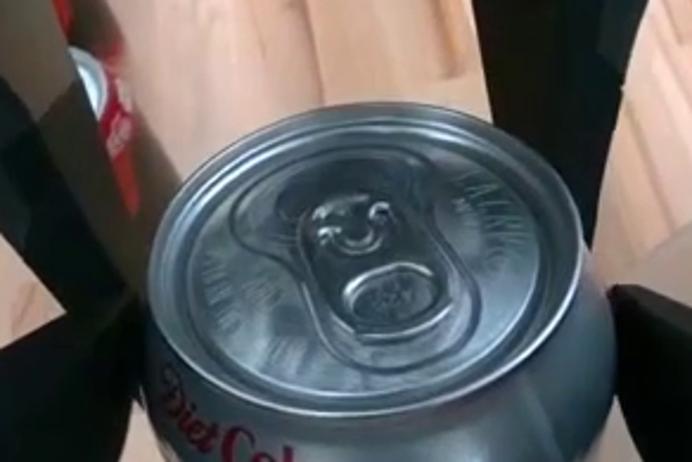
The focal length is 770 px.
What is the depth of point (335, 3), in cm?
47.4
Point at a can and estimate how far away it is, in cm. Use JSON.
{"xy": [117, 107], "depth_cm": 32.0}
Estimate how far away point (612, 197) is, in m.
0.401
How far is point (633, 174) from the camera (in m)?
0.406
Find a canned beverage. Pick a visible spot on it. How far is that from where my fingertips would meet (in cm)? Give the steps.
Where the fingertips would meet: at (382, 314), depth ≈ 10.9 cm
Canned beverage: at (380, 335), depth ≈ 8.7 cm
Ahead = object depth - fingertip depth = 8.7 - 10.9 = -2.2 cm
Right of the fingertips ≈ -0.2 cm
Down from the fingertips ≈ -0.1 cm
Distance = √(ahead² + right² + down²) = √((-2.2)² + (-0.2)² + (-0.1)²) = 2.2 cm
